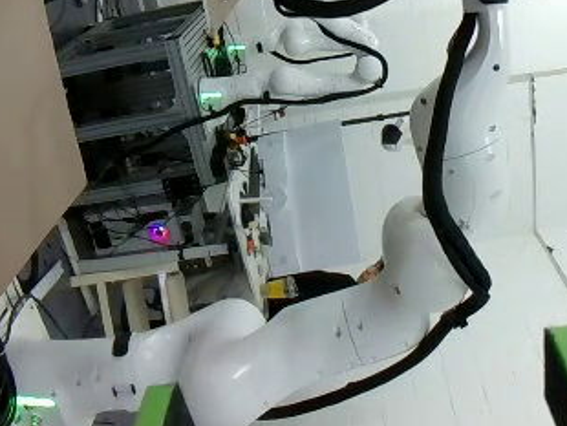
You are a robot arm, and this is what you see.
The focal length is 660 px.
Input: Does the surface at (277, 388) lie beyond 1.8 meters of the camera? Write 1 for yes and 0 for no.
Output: 0
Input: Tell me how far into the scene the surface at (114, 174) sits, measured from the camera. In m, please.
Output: 2.84 meters.
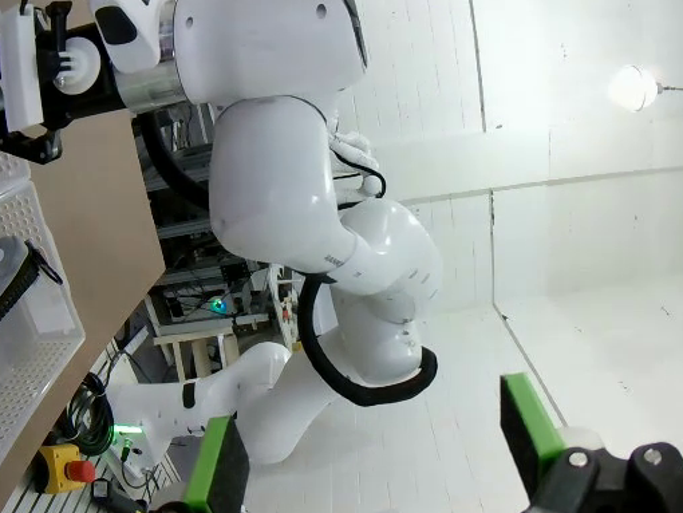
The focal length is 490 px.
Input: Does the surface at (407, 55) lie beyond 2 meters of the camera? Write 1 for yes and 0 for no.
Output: 1
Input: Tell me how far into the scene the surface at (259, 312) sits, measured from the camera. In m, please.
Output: 2.85 meters.
